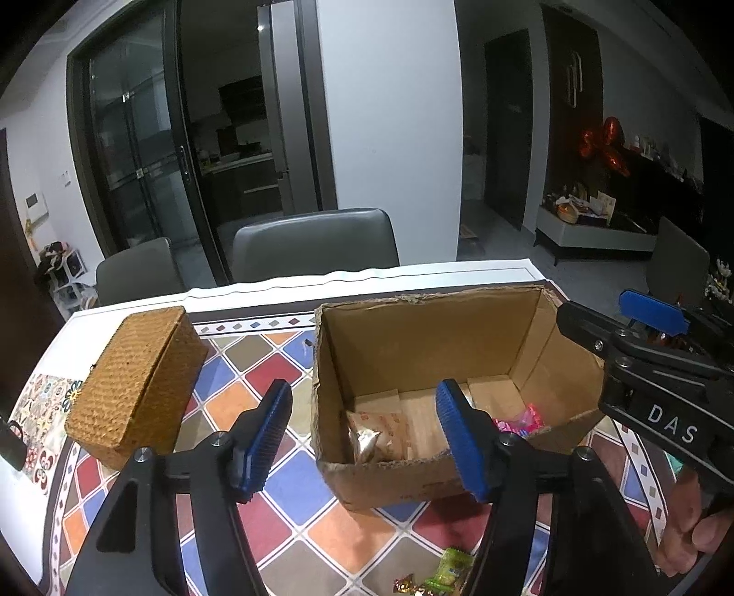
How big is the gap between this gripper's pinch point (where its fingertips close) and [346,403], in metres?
0.208

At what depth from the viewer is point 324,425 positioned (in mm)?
175

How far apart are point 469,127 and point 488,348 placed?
11.214ft

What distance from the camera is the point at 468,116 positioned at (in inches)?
100.94

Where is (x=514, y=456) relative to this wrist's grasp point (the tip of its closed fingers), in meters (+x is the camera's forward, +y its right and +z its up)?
(-0.065, 0.044, -0.007)

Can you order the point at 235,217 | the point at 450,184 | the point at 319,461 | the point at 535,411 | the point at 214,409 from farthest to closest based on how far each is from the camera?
the point at 235,217 > the point at 450,184 > the point at 214,409 > the point at 535,411 > the point at 319,461

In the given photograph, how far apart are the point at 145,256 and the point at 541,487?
924mm

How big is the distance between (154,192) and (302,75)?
1.013 metres

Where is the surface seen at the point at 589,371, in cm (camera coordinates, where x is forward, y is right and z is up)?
(18.2, 19.6, -5.1)

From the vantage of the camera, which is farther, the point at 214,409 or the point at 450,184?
the point at 450,184

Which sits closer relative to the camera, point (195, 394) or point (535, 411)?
point (535, 411)

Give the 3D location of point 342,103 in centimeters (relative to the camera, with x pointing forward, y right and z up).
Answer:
(92.5, -8.4, 85.2)

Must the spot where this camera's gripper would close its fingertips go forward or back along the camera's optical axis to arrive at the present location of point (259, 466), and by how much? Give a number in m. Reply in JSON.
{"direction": "back", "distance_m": 0.056}

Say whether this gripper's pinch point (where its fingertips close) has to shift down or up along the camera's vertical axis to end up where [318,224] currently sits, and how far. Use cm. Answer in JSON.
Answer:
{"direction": "up", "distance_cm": 22.4}

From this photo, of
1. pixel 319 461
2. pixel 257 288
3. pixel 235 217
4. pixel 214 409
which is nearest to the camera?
pixel 319 461

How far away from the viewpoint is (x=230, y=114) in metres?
2.509

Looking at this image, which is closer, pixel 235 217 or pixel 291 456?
pixel 291 456

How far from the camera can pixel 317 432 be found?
15.2 centimetres

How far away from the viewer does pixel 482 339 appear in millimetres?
285

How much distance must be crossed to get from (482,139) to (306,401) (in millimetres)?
3526

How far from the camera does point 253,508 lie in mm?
231

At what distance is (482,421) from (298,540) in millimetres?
246

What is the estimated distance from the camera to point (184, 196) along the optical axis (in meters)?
1.222

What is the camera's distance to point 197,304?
54.1 centimetres

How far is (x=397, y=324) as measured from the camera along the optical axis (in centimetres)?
26.1

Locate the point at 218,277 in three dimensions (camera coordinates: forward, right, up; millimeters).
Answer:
(1511, -862, 203)

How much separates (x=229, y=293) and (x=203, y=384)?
0.250 meters
